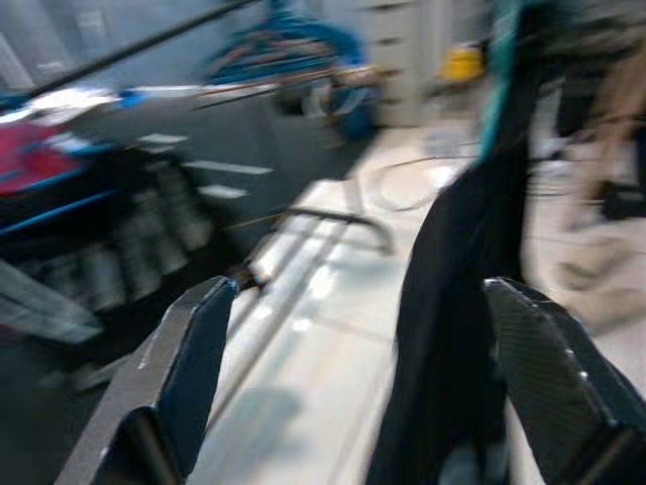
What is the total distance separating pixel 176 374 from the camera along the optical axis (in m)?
0.07

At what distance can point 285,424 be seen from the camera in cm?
98.2

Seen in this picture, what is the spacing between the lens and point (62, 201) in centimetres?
52.3

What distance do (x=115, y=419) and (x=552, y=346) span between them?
0.08 m

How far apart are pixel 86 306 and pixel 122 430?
0.60 meters

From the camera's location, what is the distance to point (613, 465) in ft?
0.22

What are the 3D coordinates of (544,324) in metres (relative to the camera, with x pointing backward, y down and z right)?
(-0.083, 0.017, 0.045)

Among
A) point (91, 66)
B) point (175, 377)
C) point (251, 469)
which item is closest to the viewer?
point (175, 377)

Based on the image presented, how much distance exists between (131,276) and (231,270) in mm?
144

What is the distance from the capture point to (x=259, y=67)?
2.816 ft

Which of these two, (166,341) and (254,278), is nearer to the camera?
(166,341)

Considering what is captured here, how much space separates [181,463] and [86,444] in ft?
0.06

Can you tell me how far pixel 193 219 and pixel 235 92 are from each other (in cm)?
42.3

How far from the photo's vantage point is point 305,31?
2.885 feet

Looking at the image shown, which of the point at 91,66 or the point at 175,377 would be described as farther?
the point at 91,66

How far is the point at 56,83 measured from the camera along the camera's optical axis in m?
0.52

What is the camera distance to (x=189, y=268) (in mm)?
611

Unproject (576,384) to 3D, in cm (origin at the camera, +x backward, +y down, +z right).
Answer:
(-7.0, 2.5, 4.4)

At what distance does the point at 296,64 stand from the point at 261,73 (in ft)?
0.25

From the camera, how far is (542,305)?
0.289 ft

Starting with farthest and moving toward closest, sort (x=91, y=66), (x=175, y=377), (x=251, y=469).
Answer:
(x=251, y=469)
(x=91, y=66)
(x=175, y=377)

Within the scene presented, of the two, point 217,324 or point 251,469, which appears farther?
point 251,469

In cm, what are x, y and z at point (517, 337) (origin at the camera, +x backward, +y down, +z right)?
(-9.2, 2.2, 4.3)
